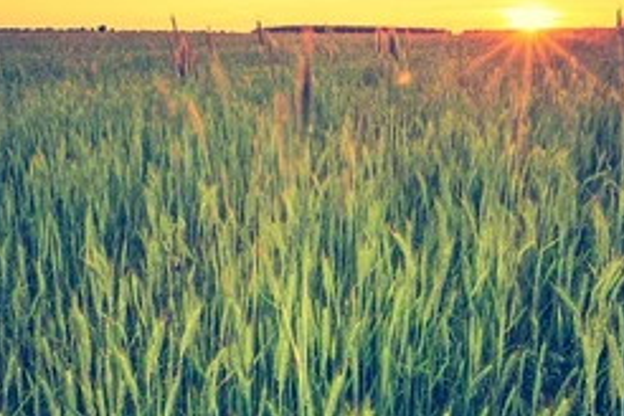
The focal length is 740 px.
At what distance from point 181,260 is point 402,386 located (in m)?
0.82

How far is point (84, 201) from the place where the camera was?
293 centimetres

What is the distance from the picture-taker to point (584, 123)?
4.39 metres

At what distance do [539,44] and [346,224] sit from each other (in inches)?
481

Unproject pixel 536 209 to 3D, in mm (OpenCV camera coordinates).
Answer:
(677, 3, 2292)

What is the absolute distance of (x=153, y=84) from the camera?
7.09 metres

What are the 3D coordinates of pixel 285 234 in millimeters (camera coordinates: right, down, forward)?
(-83, 79, 2209)

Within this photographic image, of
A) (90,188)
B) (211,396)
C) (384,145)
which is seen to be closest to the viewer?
(211,396)

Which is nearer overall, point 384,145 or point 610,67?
point 384,145

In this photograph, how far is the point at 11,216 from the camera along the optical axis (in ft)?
8.72

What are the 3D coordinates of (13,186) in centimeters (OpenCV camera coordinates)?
(-132, -10, 322)

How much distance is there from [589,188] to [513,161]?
21.9 inches

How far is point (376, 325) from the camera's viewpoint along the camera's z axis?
1.68 meters

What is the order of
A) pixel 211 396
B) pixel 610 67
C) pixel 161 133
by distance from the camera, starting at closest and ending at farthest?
pixel 211 396
pixel 161 133
pixel 610 67

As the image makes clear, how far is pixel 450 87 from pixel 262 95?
5.35 ft

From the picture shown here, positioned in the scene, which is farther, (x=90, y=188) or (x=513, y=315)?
(x=90, y=188)

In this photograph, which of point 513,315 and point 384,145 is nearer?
point 513,315

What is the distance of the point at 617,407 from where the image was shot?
1486mm

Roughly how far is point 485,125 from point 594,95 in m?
2.07

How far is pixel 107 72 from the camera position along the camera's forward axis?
31.2 feet

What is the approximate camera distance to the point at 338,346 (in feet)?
5.53

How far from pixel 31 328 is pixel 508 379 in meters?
1.24

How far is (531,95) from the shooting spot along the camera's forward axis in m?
5.31
